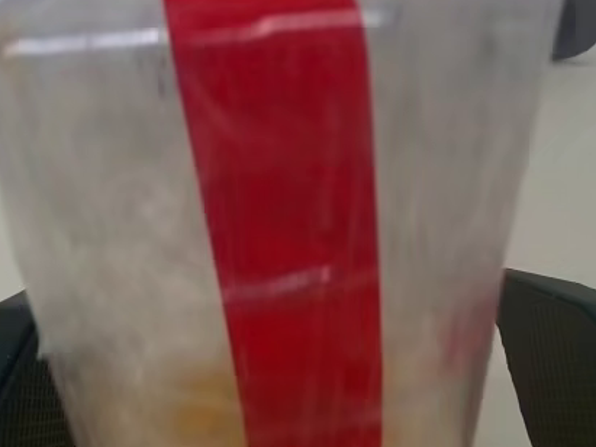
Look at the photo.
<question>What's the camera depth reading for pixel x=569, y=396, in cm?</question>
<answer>~8 cm</answer>
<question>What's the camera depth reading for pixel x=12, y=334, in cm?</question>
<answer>~7 cm</answer>
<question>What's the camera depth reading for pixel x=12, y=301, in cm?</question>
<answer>~7 cm</answer>
